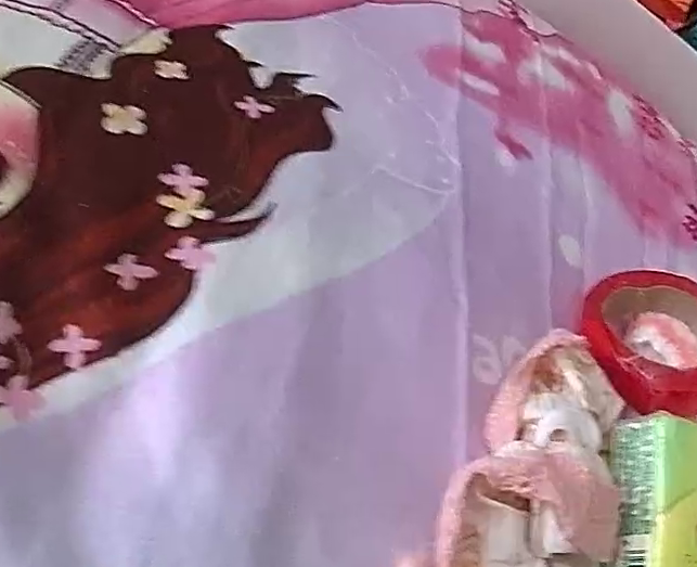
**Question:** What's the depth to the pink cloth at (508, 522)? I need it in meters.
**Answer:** 0.136 meters

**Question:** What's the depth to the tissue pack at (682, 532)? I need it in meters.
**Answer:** 0.143 meters

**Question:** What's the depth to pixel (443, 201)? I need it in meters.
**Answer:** 0.215 meters

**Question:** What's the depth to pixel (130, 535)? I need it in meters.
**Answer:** 0.119 meters

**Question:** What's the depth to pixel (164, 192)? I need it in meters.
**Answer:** 0.168 meters

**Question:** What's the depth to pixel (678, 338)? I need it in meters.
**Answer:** 0.207 meters

